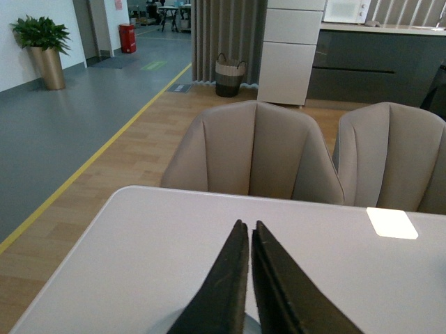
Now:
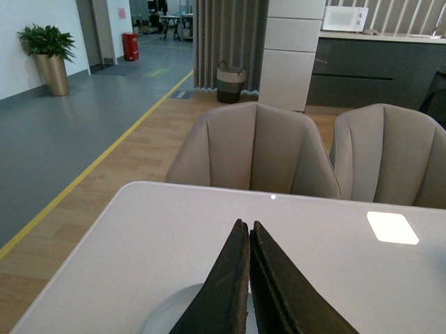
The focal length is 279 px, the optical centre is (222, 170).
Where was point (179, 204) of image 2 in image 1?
[175, 209]
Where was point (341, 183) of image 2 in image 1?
[344, 186]
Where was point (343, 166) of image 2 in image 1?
[346, 168]
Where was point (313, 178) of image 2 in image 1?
[315, 181]
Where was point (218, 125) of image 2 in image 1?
[215, 126]
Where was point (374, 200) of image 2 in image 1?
[378, 203]
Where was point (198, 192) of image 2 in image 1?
[194, 196]
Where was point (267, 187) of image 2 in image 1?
[267, 191]
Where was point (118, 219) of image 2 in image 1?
[110, 227]
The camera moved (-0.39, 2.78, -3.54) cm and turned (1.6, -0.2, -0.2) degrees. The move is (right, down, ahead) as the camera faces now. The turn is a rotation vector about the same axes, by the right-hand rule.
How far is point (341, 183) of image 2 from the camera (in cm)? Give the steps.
Match in image 1: (344, 186)
Lens distortion: small
With the camera's turn undone = (344, 186) rotated by (-1.6, 0.2, 0.2) degrees = (345, 194)
Parallax in y = 194 − 183 = 11 px
Pixels from centre = 194 − 170 = 24 px
Depth = (focal length × move down − pixels from centre × move ahead) ÷ parallax = (279 × 2.78 − 24 × (-3.54)) ÷ 11 = (775.62 − (-84.96)) ÷ 11 = 860.58 ÷ 11 = 78.2 cm
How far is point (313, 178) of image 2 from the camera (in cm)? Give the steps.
Match in image 1: (315, 181)
Lens distortion: small
With the camera's turn undone = (315, 181) rotated by (-1.6, 0.2, 0.2) degrees = (316, 189)
Parallax in y = 189 − 178 = 11 px
Pixels from centre = 189 − 170 = 19 px
Depth = (focal length × move down − pixels from centre × move ahead) ÷ parallax = (279 × 2.78 − 19 × (-3.54)) ÷ 11 = (775.62 − (-67.26)) ÷ 11 = 842.88 ÷ 11 = 76.6 cm
